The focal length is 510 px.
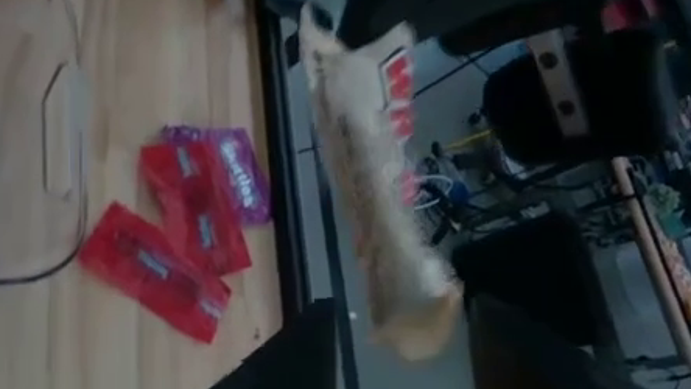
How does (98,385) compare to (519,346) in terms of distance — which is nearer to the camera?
(519,346)

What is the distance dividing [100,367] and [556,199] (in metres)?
2.97

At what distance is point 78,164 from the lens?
34.7 cm

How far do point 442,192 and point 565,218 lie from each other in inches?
23.94

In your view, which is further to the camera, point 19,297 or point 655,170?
point 655,170

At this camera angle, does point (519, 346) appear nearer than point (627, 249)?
Yes

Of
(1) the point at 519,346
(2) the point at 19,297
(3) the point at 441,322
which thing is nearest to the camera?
(1) the point at 519,346

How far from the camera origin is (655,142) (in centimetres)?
17.3

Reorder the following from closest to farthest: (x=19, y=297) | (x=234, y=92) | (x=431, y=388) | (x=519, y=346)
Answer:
(x=519, y=346) < (x=19, y=297) < (x=234, y=92) < (x=431, y=388)

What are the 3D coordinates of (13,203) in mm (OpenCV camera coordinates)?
(-201, 5, 304)

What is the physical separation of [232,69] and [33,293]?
29.4cm

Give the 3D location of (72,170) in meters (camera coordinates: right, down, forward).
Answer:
(-0.184, -0.016, 0.342)

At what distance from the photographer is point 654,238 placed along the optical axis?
2.27 metres

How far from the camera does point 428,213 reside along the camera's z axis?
104.87 inches

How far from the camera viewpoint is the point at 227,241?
402mm

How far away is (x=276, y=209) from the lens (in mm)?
470

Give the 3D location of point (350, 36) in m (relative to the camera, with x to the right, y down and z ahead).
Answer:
(0.001, -0.036, 0.120)

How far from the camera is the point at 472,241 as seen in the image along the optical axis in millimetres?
2706

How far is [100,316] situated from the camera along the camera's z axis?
0.32 m

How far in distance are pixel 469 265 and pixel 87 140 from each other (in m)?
2.48

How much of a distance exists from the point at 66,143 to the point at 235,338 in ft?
0.60

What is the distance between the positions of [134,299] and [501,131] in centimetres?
26.1

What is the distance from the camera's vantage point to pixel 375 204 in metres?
0.12
